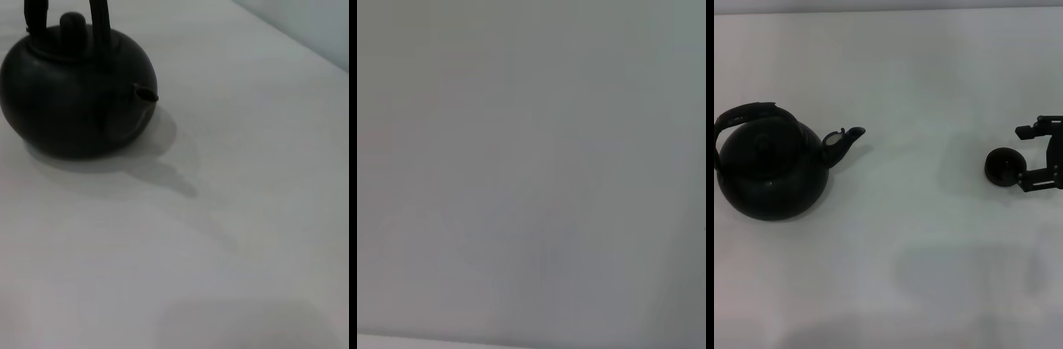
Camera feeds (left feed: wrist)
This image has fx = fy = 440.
> Which of the surface at (16,96) and the surface at (229,130) is at the greater distance from the camera?
The surface at (229,130).
> Tell me if the surface at (236,181) is farther away than the surface at (7,270).
Yes.
> what depth is the surface at (97,222) at
No need to be exact.
Approximately 32 centimetres.
> What's the camera depth reading for the teapot at (76,95)? No need to be exact.
Approximately 32 centimetres.
> Where along the depth axis is the surface at (244,328), counting from the camera? No need to be exact.
Approximately 26 centimetres.
